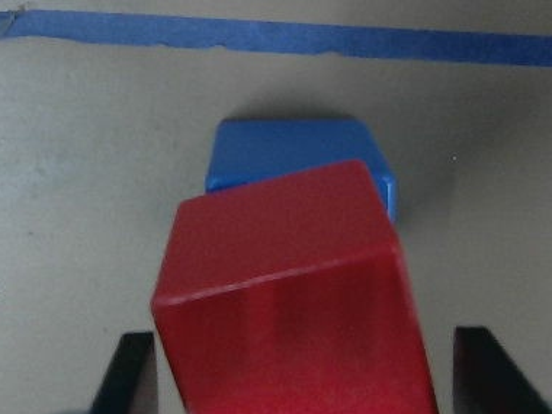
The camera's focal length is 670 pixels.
Can you confirm the jaws are lined up with the blue block @ x=254, y=148 to within 20 mm? (yes/no)
=> no
The red block @ x=286, y=318: how do the jaws need to move on all three axes to get there?
=> left 5 mm, up 22 mm, back 28 mm
If the end effector travels 90 mm straight along where it's pointed, does it stop short of the blue block @ x=254, y=148? (yes/no)
=> no
